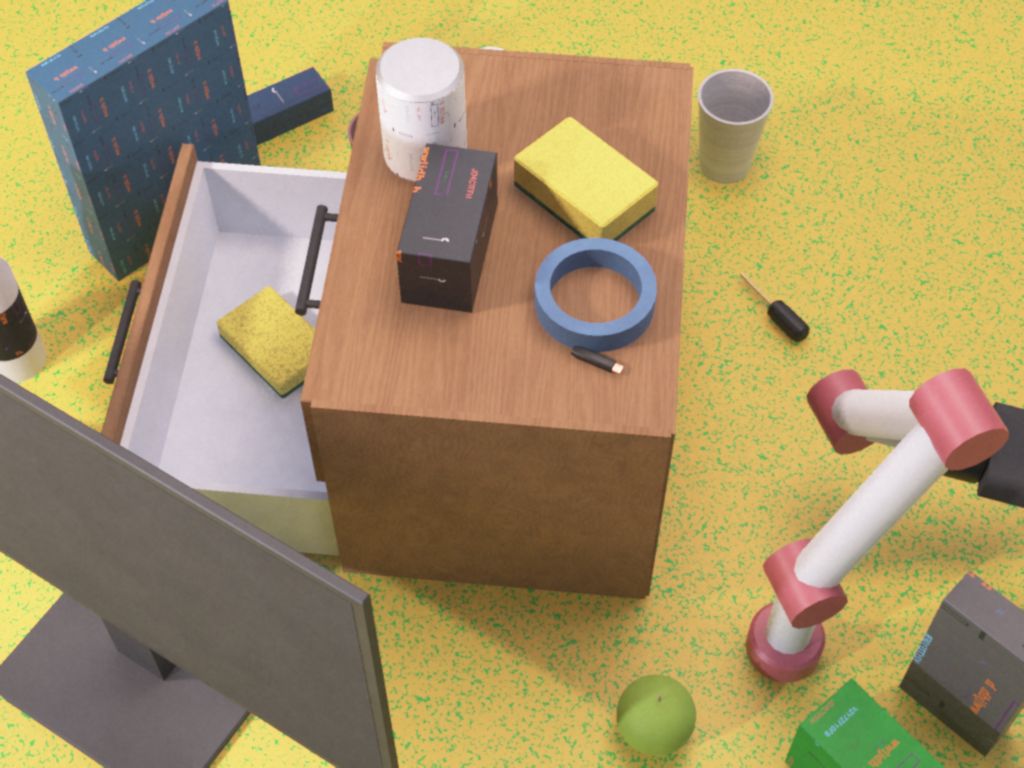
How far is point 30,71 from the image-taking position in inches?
59.58

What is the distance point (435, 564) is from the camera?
1500 mm

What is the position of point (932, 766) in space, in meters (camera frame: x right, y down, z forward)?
(0.349, 0.317, 1.334)

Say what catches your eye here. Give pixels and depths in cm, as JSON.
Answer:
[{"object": "sponge", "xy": [585, 182], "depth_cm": 137.0}]

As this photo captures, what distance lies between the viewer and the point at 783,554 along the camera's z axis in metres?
1.366

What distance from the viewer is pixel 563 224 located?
139.2cm

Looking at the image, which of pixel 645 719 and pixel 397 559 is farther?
pixel 397 559

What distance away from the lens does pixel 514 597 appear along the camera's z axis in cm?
151.8

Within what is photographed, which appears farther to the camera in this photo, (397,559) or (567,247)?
(397,559)

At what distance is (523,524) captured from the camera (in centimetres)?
141.8

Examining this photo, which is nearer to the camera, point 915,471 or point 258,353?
point 915,471

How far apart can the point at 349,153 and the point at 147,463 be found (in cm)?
85.8

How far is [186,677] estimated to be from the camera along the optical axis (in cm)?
146.3

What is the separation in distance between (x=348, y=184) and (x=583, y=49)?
579mm

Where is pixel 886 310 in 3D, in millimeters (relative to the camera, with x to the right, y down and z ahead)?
(396, -78, 1702)

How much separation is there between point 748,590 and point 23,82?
3.384 feet

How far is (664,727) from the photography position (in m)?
1.385

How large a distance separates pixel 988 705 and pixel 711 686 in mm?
245
